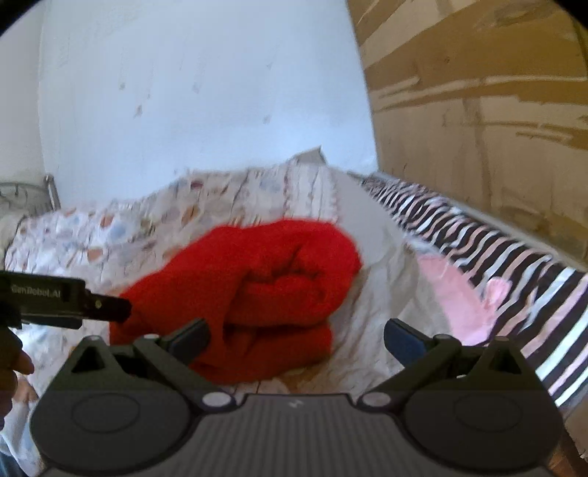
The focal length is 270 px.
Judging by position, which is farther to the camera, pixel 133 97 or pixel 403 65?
pixel 133 97

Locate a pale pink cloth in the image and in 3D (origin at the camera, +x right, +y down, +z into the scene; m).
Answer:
(456,289), at (0.191, 0.041, 0.287)

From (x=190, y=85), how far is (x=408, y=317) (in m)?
1.688

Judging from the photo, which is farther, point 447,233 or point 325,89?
point 325,89

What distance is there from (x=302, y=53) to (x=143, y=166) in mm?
1202

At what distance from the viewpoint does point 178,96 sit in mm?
1323

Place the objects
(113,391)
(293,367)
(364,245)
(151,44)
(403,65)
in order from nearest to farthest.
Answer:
(113,391) < (293,367) < (364,245) < (403,65) < (151,44)

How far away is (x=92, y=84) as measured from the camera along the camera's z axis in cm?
118.7

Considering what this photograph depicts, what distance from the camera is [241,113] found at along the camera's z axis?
1.403 metres

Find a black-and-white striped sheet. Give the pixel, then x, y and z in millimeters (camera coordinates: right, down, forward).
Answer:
[521, 264], at (291, 12, 265)

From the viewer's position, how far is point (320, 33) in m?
1.224

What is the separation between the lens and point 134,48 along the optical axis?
114.4 centimetres

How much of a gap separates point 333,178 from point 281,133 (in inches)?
35.04

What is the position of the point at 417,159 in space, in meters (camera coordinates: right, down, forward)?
(0.513, -0.414, 1.038)

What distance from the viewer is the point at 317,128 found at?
57.58 inches

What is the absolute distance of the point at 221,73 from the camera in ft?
4.256

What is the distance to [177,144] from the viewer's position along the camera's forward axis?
1.440 metres

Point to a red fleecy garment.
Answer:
[257,289]

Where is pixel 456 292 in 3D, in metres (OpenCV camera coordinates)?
(0.188, 0.043, 0.282)

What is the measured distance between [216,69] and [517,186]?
1.590 m
